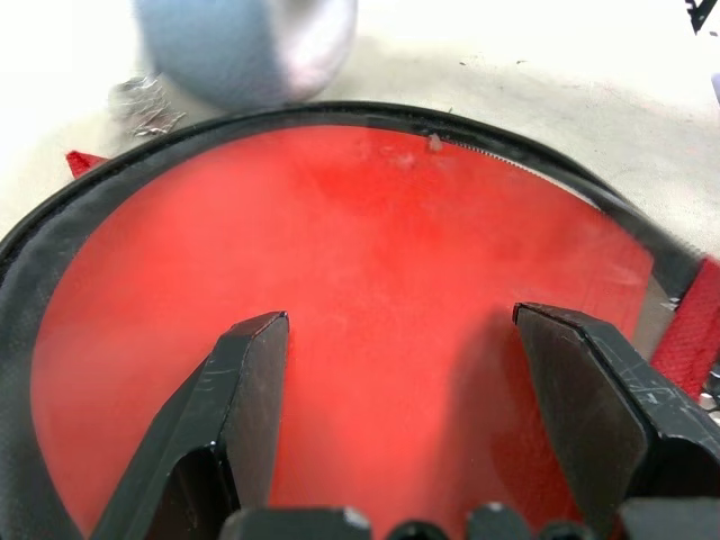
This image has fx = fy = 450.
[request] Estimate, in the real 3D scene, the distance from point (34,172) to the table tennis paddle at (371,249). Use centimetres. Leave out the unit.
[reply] 12.9
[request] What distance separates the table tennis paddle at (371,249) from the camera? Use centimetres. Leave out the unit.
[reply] 12.8
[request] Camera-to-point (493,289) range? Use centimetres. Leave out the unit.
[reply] 12.1
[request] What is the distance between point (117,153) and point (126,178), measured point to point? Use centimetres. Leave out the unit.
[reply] 3.6
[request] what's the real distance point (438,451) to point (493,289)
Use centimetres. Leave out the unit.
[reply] 4.7
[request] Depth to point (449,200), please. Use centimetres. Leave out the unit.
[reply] 14.1
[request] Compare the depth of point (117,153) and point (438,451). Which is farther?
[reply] point (117,153)
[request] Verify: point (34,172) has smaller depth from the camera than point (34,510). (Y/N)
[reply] N
